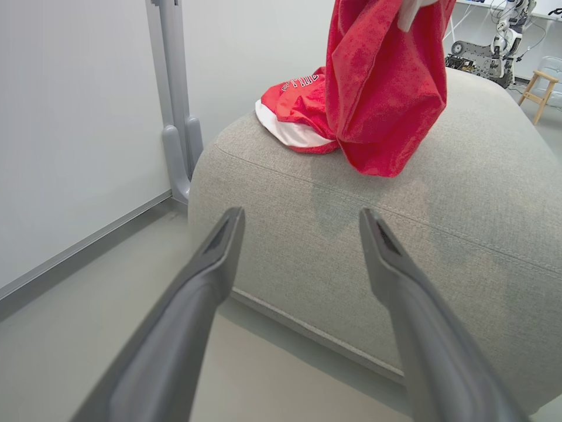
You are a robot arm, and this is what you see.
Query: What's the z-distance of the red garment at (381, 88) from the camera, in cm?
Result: 24.6 cm
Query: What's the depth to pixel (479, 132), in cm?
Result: 42.7 cm
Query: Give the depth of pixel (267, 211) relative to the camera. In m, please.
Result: 0.352 m
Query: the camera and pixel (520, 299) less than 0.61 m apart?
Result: Yes
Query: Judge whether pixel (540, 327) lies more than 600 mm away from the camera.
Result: No
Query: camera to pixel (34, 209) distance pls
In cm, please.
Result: 46.4 cm
